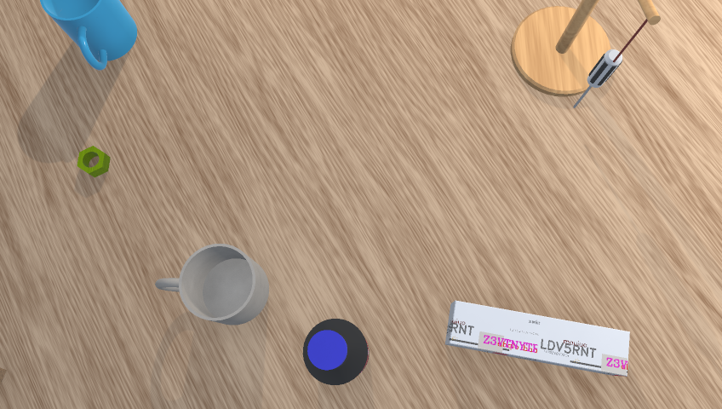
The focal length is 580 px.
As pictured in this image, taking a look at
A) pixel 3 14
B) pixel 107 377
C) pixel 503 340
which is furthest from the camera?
pixel 3 14

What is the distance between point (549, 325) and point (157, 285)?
1.409 feet

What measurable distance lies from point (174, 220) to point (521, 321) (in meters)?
0.427

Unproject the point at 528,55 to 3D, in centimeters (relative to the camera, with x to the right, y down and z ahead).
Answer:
(21.5, -19.1, 74.5)

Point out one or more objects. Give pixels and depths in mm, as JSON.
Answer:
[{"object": "box", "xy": [538, 338], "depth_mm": 625}, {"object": "mug", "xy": [94, 27], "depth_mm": 705}, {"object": "nut", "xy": [88, 156], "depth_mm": 730}, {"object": "screwdriver", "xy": [602, 71], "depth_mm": 607}]

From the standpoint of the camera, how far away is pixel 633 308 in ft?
2.209

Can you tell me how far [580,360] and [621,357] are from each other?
4.5cm

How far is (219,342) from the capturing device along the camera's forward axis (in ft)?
2.214

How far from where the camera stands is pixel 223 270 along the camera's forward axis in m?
0.692

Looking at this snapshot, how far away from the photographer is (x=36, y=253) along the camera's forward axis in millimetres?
708

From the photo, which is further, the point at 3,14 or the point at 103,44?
the point at 3,14

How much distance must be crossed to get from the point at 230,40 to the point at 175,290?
1.117 feet

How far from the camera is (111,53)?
759mm

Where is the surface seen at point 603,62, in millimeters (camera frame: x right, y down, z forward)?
(251, -147, 598)

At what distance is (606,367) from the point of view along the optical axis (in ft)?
2.020

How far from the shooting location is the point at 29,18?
79.3cm

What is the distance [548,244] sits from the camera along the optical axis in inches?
27.35

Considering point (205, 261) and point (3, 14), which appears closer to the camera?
point (205, 261)
